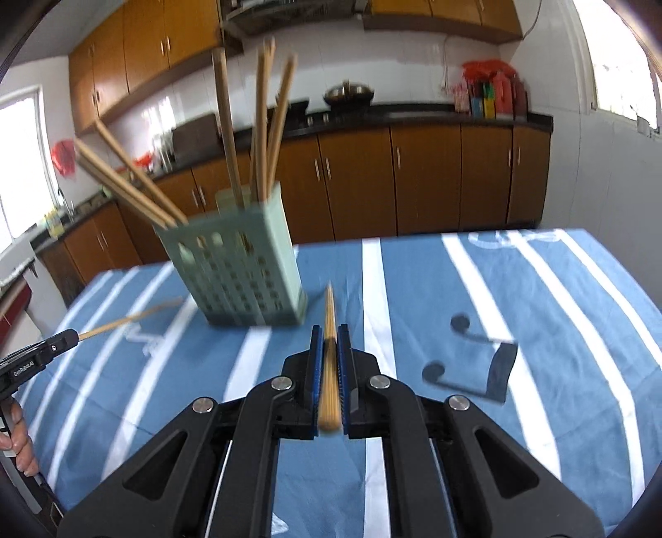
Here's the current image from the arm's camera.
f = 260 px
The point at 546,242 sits 33 cm from the camera.
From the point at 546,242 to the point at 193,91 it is 226 cm.
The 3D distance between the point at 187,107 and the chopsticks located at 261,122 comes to 210 cm.
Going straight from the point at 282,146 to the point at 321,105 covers 64 cm.
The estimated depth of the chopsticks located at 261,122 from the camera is 15 cm.
